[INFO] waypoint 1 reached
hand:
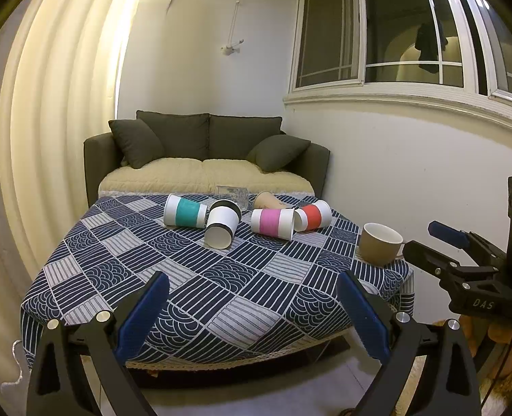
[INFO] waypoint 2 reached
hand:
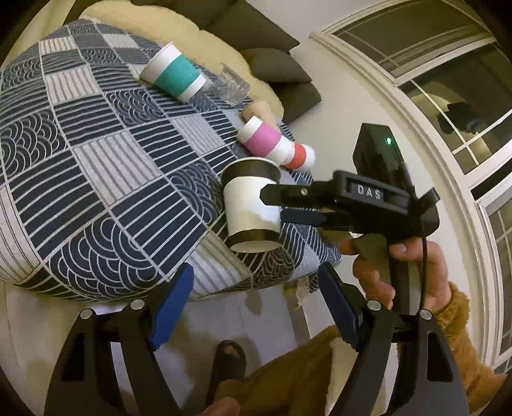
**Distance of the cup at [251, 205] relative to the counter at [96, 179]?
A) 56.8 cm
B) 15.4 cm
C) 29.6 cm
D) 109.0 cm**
B

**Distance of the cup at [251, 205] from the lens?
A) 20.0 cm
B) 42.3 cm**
A

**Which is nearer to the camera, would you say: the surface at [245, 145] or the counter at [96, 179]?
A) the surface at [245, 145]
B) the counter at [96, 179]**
B

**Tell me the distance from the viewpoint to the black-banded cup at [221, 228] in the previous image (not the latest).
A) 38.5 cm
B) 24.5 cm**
A

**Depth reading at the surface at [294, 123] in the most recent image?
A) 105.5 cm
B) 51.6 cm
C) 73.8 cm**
A

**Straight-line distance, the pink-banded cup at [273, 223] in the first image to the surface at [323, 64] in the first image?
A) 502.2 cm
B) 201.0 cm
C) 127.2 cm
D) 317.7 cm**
C

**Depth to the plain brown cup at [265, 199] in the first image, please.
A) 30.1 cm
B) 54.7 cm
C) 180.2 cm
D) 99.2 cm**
B

